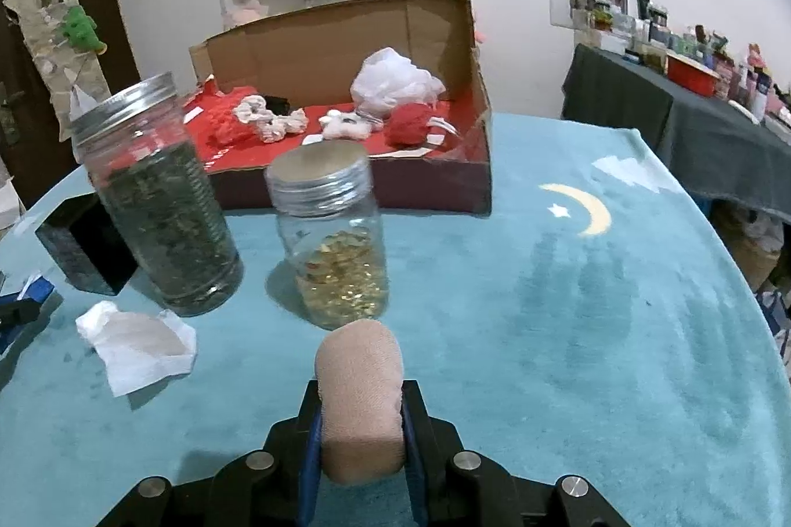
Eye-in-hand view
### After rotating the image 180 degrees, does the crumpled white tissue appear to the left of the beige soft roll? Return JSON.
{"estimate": "no"}

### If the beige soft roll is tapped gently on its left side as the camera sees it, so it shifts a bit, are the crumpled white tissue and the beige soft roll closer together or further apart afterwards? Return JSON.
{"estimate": "further apart"}

